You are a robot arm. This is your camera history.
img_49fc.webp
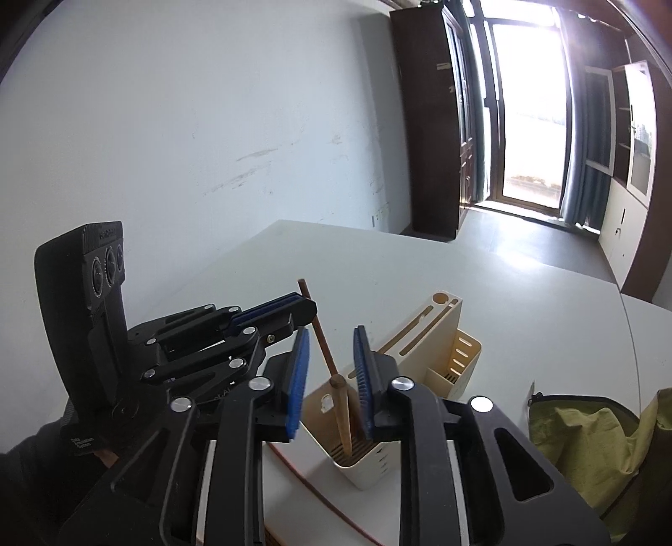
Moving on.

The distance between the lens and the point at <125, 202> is 54 cm.
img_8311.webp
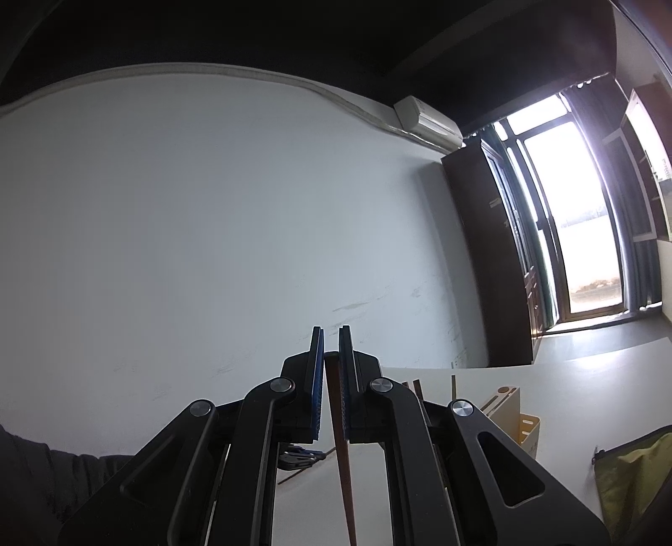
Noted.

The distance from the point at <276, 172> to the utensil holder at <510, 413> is 113 cm.
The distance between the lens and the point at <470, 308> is 180 cm.
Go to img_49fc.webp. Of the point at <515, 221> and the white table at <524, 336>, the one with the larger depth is the point at <515, 221>.
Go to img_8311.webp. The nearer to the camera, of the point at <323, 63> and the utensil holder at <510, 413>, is the utensil holder at <510, 413>.
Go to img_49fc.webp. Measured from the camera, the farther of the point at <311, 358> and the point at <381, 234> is the point at <381, 234>.
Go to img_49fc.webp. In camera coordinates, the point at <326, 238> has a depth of 83 cm.
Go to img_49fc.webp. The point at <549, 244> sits 171 cm from the camera.
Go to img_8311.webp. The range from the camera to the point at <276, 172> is 105 cm.
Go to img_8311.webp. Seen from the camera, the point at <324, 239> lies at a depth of 113 cm.
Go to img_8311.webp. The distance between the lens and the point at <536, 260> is 211 cm.
